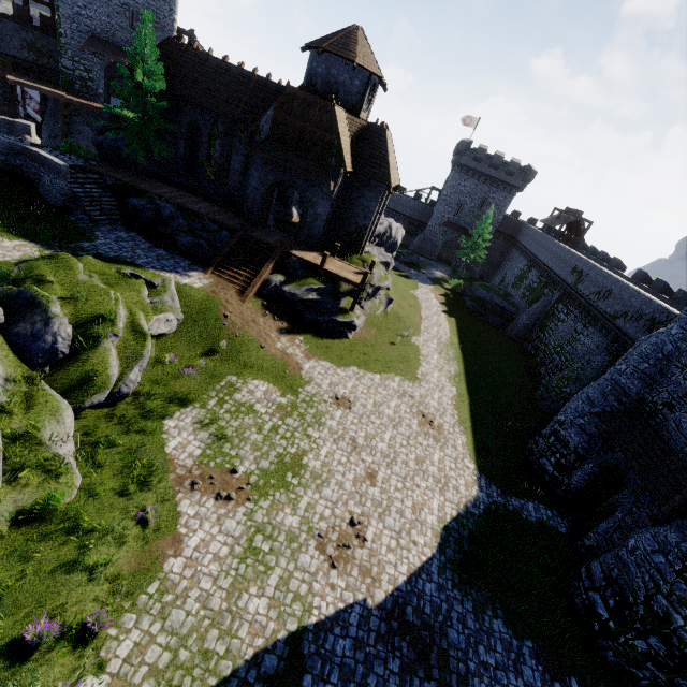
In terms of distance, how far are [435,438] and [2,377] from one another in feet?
60.7

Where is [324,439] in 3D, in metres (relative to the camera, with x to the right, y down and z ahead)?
(-0.89, 4.54, 16.22)

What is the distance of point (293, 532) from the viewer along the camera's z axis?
12.1 metres

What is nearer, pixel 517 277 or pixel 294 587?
pixel 294 587

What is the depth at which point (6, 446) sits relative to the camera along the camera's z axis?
397 inches

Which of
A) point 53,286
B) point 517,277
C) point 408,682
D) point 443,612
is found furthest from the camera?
point 517,277

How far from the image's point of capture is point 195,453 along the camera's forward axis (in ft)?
43.8

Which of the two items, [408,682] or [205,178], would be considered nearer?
[408,682]

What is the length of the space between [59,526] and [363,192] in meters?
25.1

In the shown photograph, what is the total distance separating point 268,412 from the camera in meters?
16.4

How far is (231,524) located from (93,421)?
6.58 metres

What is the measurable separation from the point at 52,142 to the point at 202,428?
40.7 metres

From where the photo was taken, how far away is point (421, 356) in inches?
1049

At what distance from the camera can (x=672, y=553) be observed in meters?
12.1

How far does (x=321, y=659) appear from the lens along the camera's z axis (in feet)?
31.4

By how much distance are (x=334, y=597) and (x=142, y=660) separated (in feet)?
17.4

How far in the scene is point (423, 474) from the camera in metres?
16.6

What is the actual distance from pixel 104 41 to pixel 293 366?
40.4 metres

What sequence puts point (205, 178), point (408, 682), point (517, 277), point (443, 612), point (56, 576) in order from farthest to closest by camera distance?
point (517, 277)
point (205, 178)
point (443, 612)
point (408, 682)
point (56, 576)

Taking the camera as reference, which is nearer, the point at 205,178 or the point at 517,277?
the point at 205,178

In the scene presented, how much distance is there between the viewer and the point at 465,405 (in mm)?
23125

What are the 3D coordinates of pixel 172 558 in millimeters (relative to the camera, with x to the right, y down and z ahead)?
(-5117, 6432, 10266)

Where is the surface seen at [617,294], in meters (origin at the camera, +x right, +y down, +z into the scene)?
(20.60, -3.67, 25.80)
